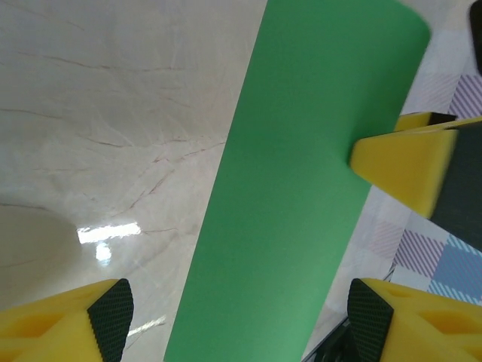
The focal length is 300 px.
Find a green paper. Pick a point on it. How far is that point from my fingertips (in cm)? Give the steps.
Where the fingertips would meet: pixel (239, 294), depth ≈ 9.3 cm
Green paper: pixel (334, 65), depth ≈ 12.5 cm
Ahead = object depth - fingertip depth = 12.5 - 9.3 = 3.2 cm
Right of the fingertips ≈ 4.0 cm
Down from the fingertips ≈ -8.4 cm
Distance = sqrt(ahead^2 + right^2 + down^2) = sqrt(3.2^2 + 4.0^2 + (-8.4)^2) = 9.8 cm
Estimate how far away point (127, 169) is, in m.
0.102
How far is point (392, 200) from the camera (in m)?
0.445
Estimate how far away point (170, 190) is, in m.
0.119
